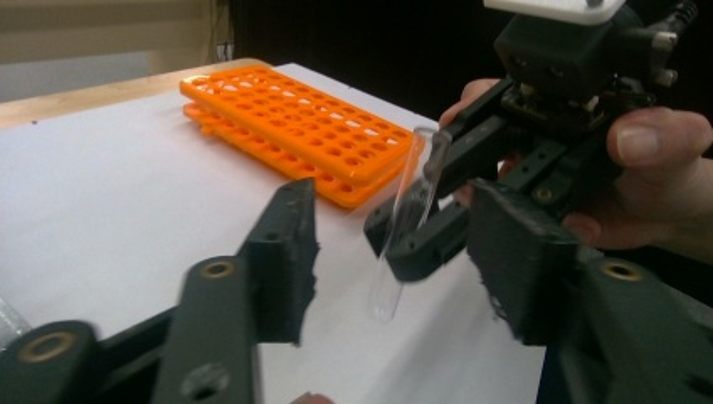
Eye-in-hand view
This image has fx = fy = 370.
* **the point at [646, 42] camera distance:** 13.3 centimeters.
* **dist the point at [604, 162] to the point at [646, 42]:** 4.7 centimeters.
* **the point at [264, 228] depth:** 8.0 centimeters.
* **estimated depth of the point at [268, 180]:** 35.8 centimeters.
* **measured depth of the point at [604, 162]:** 15.5 centimeters.
